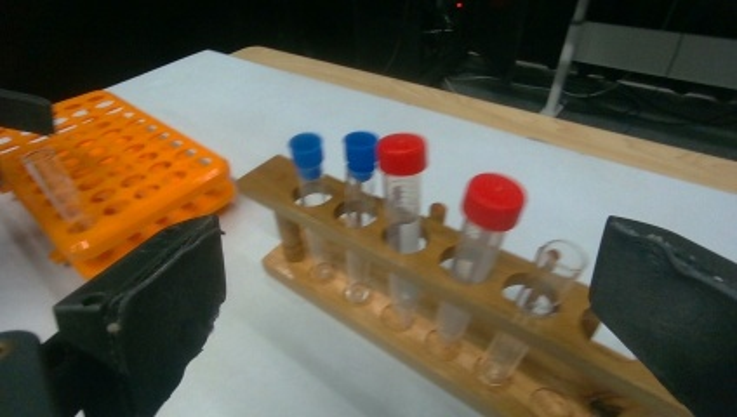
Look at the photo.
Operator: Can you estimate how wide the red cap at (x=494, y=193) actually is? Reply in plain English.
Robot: 1.9 cm
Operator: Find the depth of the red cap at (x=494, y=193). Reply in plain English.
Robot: Around 13.0 cm.
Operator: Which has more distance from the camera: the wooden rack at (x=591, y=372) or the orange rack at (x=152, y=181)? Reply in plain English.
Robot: The farther one is the orange rack.
